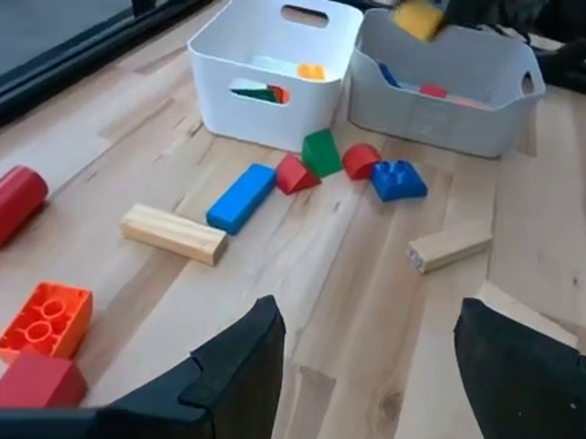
If someone said the camera shows the orange brick seen at (49,325) on the gripper's left, would you agree or disagree?

Agree.

If the green block seen at (321,159) were knocked directly away from the orange brick seen at (49,325), would it slide toward the left or right edge of the picture?

Right.

If a grayscale depth render shows close things white and distant things black, which would be blacker, the green block seen at (321,159) or the orange brick seen at (49,325)?

The green block.

